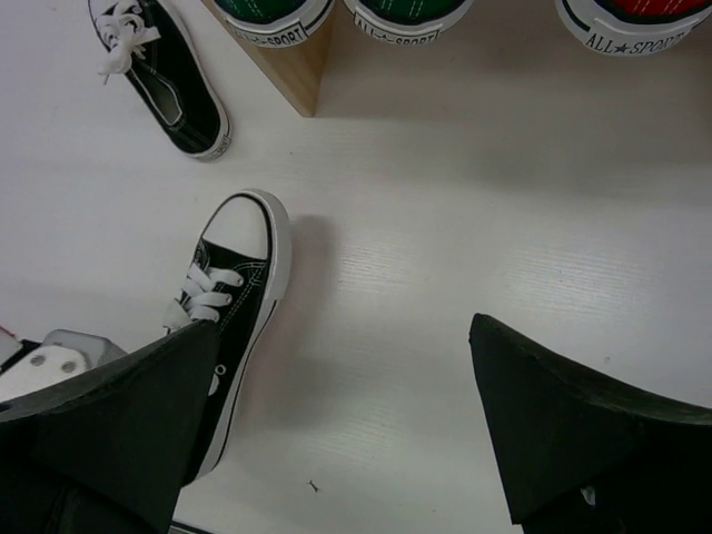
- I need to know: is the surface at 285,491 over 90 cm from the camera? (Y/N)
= N
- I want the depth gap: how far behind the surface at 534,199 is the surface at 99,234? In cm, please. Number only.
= 11.4
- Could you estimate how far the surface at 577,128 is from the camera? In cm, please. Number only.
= 39.2
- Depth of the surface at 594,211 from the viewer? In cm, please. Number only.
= 38.2
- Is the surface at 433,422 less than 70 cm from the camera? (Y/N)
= Y
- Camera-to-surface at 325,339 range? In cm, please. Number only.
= 43.2
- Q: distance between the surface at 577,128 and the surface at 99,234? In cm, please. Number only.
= 52.0
